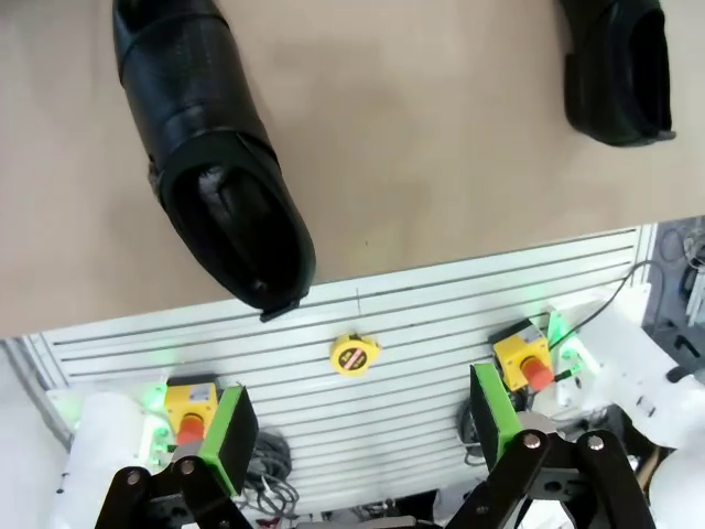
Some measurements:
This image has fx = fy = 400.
Query: Estimate the distance between the camera and the spot at (552, 473). Report lengths in millimeters.
Result: Its depth is about 87 millimetres.
Query: Range to the spot at (280, 352)? Report lengths in millimeters.
Result: Roughly 543 millimetres from the viewpoint.
Query: What's the z-distance of the spot at (497, 245) from the camera? Report lengths in millimeters.
Result: I'd estimate 360 millimetres.
Query: I'm trying to figure out if the spot at (122, 292) or the spot at (300, 327) is closer to the camera. Which?
Result: The spot at (122, 292) is the nearer one.
Query: Tell me how far it is between the spot at (497, 245) and the spot at (552, 473). Report lengths in millimeters.
Result: About 295 millimetres.
